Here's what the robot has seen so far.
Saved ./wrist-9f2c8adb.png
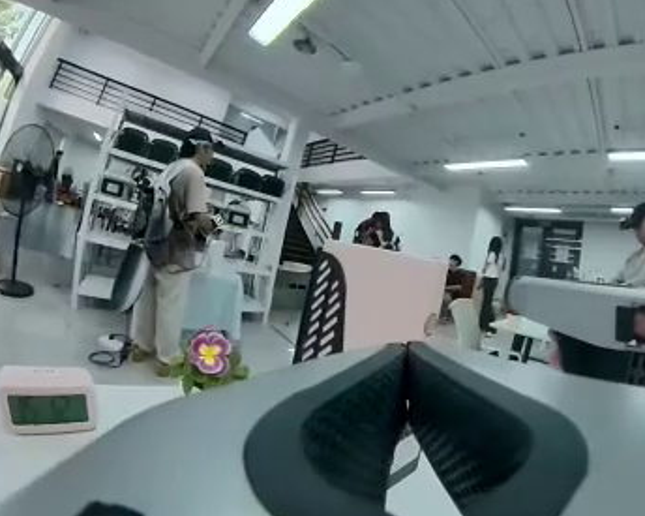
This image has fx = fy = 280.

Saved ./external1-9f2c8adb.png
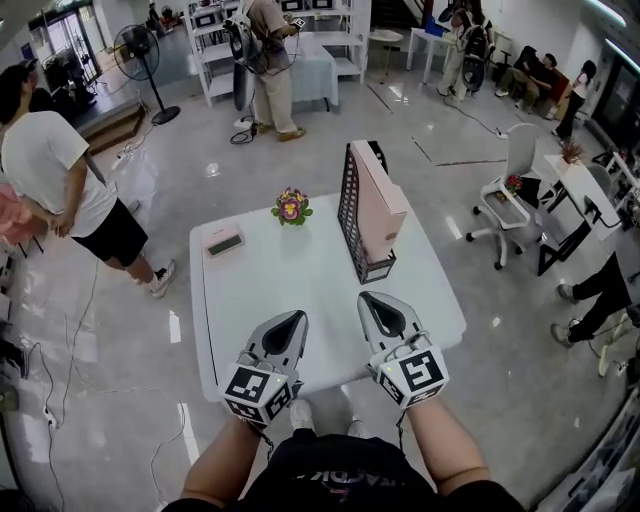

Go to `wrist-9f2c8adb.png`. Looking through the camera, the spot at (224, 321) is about 2.4 m away.
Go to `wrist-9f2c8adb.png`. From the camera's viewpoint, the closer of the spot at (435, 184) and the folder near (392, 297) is the folder near (392, 297).
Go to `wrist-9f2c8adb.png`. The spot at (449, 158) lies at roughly 4.2 m from the camera.
